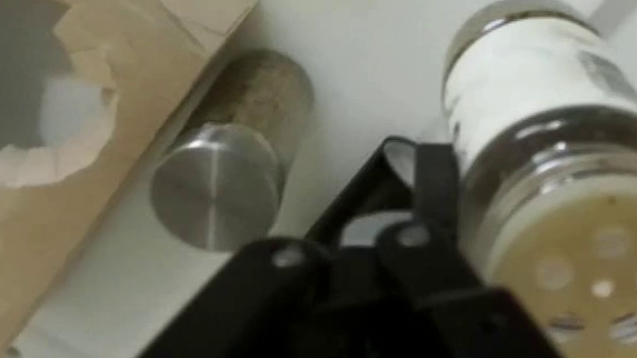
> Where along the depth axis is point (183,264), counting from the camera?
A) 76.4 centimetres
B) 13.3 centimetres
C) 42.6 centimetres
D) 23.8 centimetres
C
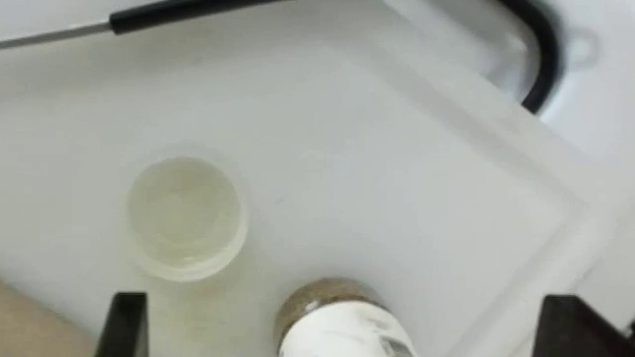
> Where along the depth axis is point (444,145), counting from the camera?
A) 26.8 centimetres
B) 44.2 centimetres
A
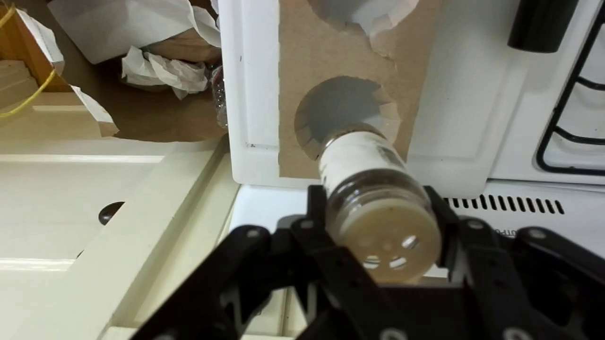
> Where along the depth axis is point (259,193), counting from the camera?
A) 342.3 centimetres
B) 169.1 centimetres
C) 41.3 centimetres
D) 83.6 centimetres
C
